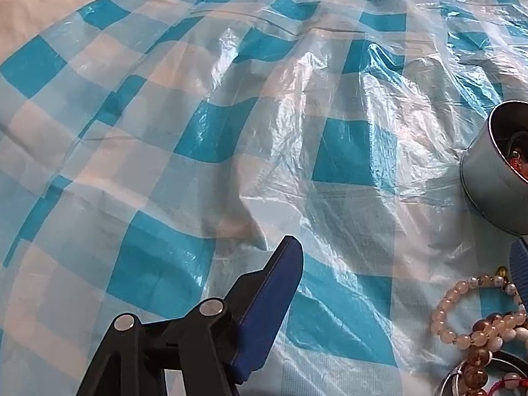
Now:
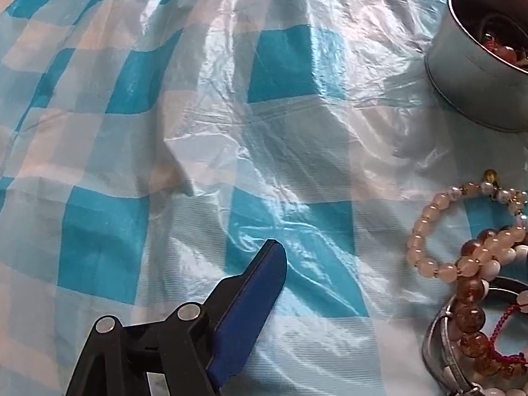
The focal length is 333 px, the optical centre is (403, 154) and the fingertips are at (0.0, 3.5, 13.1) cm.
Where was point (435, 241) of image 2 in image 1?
[454, 318]
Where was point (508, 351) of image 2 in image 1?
out of view
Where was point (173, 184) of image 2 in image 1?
[245, 236]
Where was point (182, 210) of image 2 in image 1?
[255, 260]
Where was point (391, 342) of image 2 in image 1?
[412, 389]
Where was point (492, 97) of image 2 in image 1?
[511, 207]
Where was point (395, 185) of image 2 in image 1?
[427, 270]
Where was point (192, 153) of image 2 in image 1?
[263, 214]
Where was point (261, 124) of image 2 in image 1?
[323, 202]
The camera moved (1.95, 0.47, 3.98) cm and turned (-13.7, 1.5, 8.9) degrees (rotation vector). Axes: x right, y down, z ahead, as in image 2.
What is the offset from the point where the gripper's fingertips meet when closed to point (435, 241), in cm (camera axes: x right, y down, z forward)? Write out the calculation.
Same point in image 1: (454, 318)
Lens distortion: too large to triangulate
Depth by eye ≈ 14.7 cm
Right of the camera ≈ 1.4 cm
Down from the camera ≈ 4.0 cm
From the fingertips = (right, down, depth) - fingertips = (1.4, 4.0, 14.7) - (0.0, 3.5, 13.1) = (1.4, 0.5, 1.6) cm
Between the fingers? maybe
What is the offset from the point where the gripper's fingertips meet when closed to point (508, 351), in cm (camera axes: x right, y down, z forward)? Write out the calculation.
Same point in image 1: out of view, so can't triangulate
Depth by eye ≈ 12.0 cm
Right of the camera ≈ 4.5 cm
Down from the camera ≈ 8.5 cm
From the fingertips = (right, down, depth) - fingertips = (4.5, 8.5, 12.0) - (0.0, 3.5, 13.1) = (4.5, 5.0, -1.1) cm
Between the fingers? no
